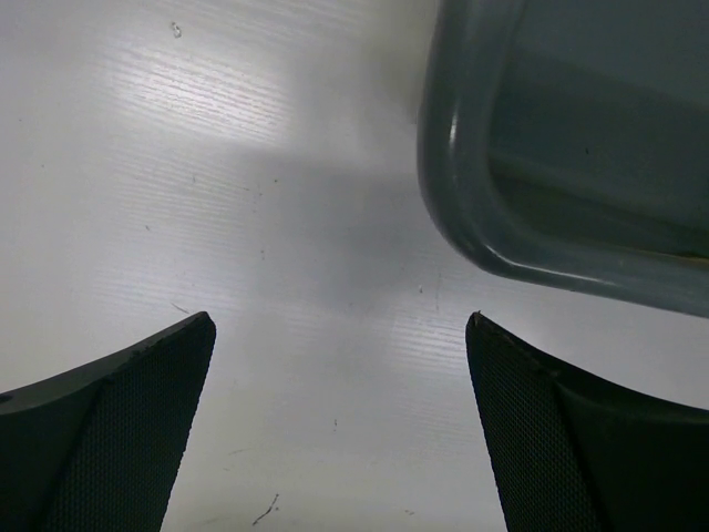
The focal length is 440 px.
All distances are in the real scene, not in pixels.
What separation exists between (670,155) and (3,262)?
434 millimetres

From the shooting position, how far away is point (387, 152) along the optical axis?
0.884 feet

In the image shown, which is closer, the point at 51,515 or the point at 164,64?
the point at 51,515

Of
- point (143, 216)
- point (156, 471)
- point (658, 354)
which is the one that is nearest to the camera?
point (156, 471)

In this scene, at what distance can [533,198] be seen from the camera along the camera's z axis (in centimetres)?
28.5

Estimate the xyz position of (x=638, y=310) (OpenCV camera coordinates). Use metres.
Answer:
(0.217, 0.031, 0.330)

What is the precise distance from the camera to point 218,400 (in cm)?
32.1

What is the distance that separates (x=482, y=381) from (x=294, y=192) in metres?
0.180

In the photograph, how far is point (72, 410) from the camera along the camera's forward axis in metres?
0.078

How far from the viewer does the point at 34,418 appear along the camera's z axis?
6.9 cm

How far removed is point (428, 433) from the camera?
0.351 metres

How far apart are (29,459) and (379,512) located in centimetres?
36.6

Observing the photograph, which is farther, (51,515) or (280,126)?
(280,126)

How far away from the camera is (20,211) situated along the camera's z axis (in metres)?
0.260

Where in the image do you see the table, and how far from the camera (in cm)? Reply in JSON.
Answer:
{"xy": [338, 321], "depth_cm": 30.7}

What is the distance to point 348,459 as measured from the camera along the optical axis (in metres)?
0.353

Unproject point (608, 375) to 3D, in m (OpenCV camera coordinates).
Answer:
(0.205, 0.085, 0.348)

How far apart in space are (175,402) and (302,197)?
0.175 m
